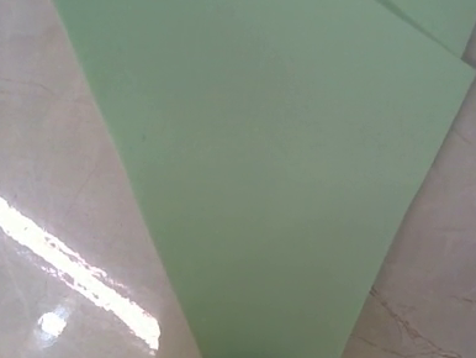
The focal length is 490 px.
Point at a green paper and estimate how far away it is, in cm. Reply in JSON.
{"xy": [276, 111], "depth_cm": 10.0}
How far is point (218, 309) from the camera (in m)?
0.106
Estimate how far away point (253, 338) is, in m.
0.106
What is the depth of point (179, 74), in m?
0.101
